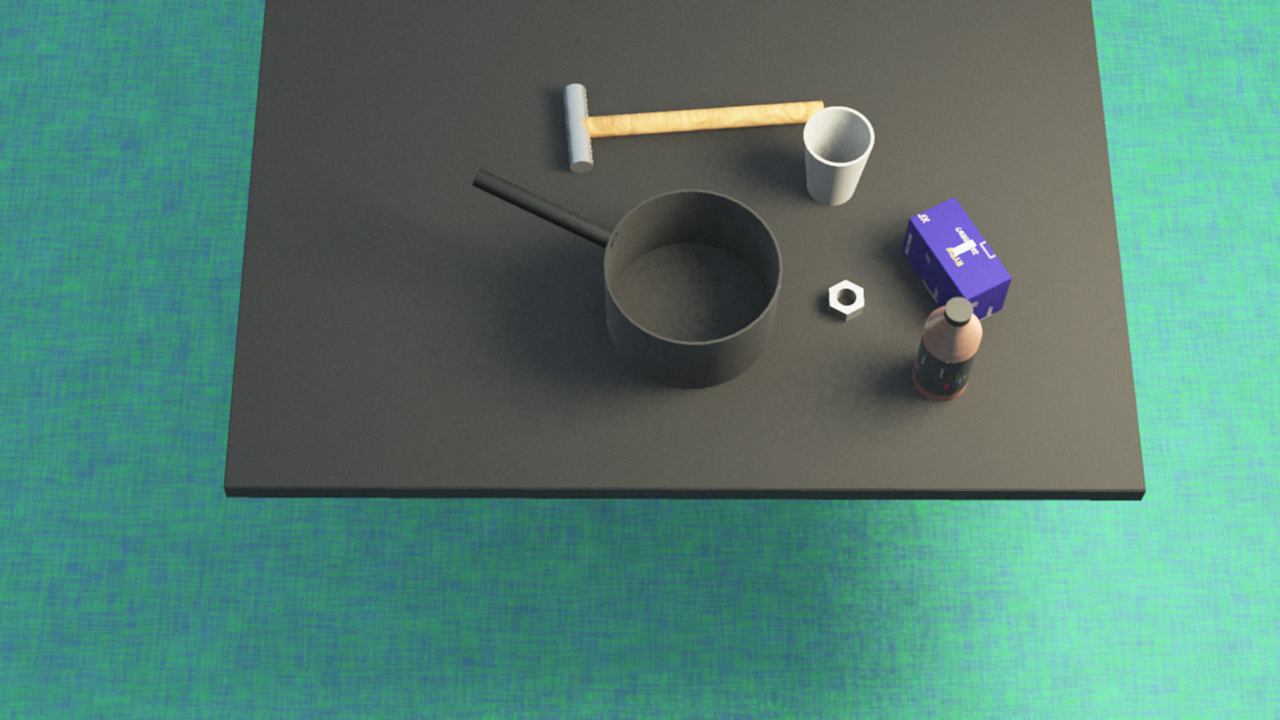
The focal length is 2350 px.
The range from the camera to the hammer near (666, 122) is 9.3 feet.
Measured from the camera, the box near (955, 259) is 8.8 feet away.
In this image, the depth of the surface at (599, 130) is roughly 9.3 feet.
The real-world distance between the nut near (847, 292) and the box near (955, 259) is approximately 0.4 feet.
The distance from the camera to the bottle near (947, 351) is 8.5 feet.
